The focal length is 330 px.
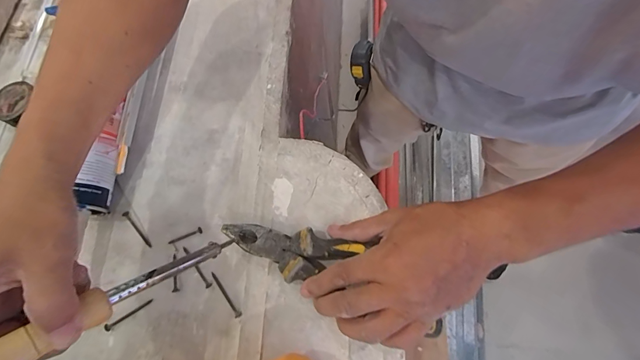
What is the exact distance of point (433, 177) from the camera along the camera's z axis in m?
1.094

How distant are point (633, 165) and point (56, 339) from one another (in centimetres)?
36.0

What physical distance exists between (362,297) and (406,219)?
6.7 cm

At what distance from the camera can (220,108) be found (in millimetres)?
364

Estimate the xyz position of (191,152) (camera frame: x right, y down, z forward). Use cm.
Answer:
(-14.1, -3.0, 35.0)

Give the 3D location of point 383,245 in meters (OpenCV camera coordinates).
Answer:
(0.045, 0.047, 0.241)

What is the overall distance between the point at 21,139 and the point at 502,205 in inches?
13.05

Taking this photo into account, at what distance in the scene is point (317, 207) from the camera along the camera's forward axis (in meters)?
0.319

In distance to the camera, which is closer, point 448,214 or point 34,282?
point 34,282

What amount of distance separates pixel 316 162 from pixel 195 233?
0.140m

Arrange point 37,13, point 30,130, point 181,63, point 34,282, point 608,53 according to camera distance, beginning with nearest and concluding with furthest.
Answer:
point 34,282 < point 30,130 < point 608,53 < point 181,63 < point 37,13

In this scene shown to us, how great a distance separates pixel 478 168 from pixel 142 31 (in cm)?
105.5

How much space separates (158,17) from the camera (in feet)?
0.880

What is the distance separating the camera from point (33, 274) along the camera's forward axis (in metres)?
0.176

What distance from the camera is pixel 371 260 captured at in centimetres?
23.9

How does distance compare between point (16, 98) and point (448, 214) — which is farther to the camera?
point (16, 98)

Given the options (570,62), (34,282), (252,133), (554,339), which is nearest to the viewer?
(34,282)

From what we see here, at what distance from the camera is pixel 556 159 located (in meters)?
0.566

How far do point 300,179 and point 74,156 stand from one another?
187 millimetres

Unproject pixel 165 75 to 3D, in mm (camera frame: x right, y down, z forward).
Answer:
(-185, -125, 382)

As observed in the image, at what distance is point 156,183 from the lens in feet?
1.135

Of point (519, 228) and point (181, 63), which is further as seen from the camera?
point (181, 63)

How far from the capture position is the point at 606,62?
25.2cm
